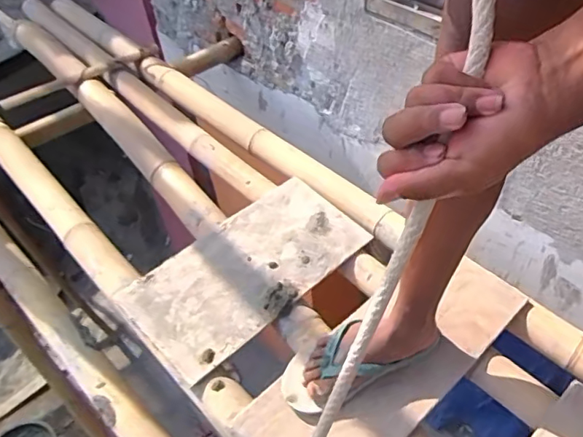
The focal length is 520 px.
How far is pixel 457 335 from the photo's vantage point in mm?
886

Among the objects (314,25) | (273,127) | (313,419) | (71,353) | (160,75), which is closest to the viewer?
(313,419)

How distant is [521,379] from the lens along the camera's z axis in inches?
32.95

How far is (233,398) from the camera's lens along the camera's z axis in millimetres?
844

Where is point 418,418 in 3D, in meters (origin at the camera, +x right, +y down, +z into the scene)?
(0.193, 0.303, 0.785)

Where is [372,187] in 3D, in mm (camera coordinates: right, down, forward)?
(214, -82, 1382)

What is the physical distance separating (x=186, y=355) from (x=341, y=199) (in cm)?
46.1

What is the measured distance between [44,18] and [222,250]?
1.13m

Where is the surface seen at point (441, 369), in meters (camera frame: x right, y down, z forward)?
(0.239, 0.241, 0.823)

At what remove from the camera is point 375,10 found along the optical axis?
1.10 meters

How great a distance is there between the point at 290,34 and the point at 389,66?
1.144 ft

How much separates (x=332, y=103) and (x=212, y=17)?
540 millimetres

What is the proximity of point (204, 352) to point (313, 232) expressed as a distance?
0.32 meters

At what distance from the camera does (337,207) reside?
1.09 m

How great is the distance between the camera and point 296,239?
104.3 cm

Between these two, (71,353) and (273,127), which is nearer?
(71,353)

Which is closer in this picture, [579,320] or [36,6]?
[579,320]

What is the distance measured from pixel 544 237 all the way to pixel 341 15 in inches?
26.04

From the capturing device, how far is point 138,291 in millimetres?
974

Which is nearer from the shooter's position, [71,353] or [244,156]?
[71,353]

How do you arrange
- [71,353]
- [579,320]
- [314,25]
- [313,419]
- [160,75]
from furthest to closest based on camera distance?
[160,75] → [314,25] → [579,320] → [71,353] → [313,419]

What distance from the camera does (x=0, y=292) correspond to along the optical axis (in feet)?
5.37

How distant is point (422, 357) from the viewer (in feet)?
2.73
